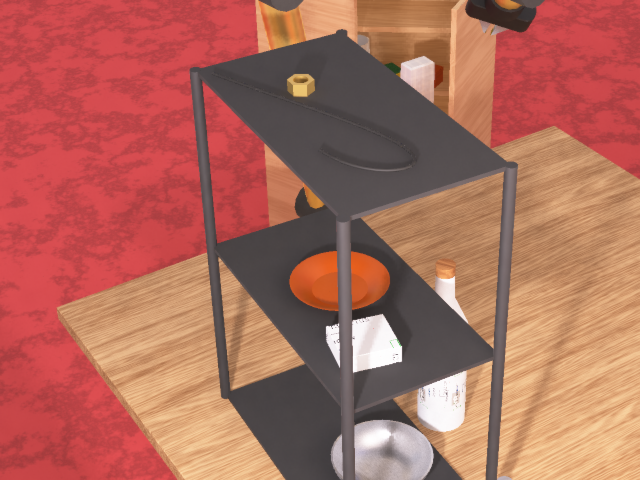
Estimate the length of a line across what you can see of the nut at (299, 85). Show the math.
Physical size ≈ 3.6 cm
Opposite edges: (287, 85), (314, 85)
Size in the image = 314 - 287 = 27 px
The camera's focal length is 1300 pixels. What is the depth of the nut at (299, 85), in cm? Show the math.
Distance from the camera = focal length * physical size / size in the image = 1300 * 3.6 / 27 = 173.3 cm
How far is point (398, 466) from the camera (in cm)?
198.7
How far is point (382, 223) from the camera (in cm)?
255.4
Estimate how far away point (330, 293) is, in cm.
185.9
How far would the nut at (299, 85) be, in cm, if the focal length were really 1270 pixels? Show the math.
Distance from the camera = focal length * physical size / size in the image = 1270 * 3.6 / 27 = 169.3 cm
